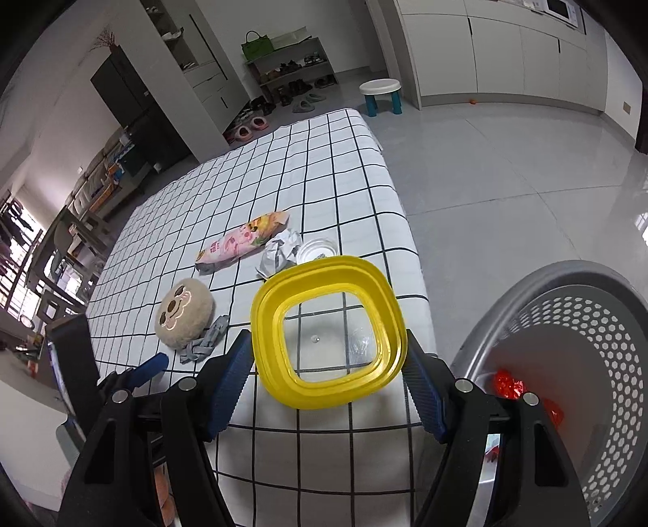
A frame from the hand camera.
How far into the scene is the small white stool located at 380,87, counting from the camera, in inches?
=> 43.4 inches
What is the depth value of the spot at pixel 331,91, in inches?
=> 74.1 inches
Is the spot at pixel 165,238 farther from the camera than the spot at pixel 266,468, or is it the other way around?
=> the spot at pixel 165,238
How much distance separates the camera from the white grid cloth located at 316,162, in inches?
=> 12.9 inches
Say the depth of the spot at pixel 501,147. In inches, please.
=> 33.0 inches
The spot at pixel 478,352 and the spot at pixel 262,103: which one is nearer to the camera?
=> the spot at pixel 478,352
